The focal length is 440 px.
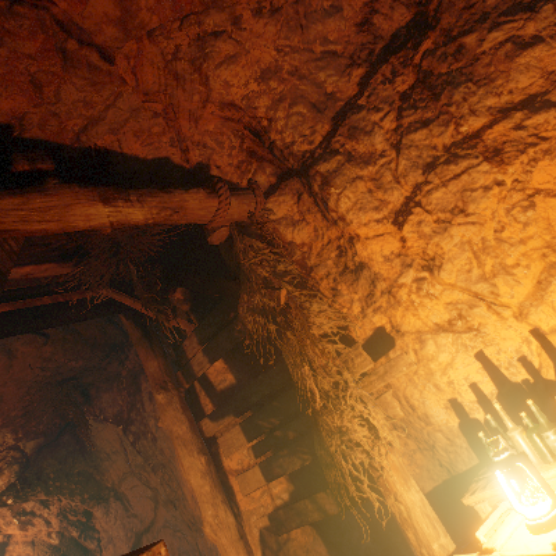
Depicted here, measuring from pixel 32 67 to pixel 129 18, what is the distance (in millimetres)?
736

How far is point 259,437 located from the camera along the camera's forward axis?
562 centimetres

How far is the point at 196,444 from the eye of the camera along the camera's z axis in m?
5.79

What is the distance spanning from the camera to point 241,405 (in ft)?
17.7

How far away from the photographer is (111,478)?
8.56 meters

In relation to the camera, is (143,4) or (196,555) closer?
(143,4)

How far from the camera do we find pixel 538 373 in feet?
12.4

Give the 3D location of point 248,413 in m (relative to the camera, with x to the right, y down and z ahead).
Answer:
(-0.37, 1.67, 5.69)

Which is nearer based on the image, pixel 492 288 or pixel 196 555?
pixel 492 288

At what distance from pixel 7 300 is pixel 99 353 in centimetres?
291

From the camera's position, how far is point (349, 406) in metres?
3.95

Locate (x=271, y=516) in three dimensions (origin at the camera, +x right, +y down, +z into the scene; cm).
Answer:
(-7, 271, 530)

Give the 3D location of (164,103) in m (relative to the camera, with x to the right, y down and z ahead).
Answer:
(-0.97, -1.50, 3.71)

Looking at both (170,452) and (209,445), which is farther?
(170,452)

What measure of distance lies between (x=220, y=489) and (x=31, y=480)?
457 cm

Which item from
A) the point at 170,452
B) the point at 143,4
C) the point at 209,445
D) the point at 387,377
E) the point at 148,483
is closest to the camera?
the point at 143,4

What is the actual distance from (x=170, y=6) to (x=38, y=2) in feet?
2.83

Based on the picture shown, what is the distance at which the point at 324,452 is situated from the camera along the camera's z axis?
4.14 metres

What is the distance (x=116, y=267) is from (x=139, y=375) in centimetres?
293

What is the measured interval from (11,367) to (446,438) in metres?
5.86

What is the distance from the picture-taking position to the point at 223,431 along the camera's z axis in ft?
19.4

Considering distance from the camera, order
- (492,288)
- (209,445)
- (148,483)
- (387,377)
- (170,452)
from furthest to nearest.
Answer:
(148,483)
(170,452)
(209,445)
(387,377)
(492,288)

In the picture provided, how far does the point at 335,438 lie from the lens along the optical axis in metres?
3.99
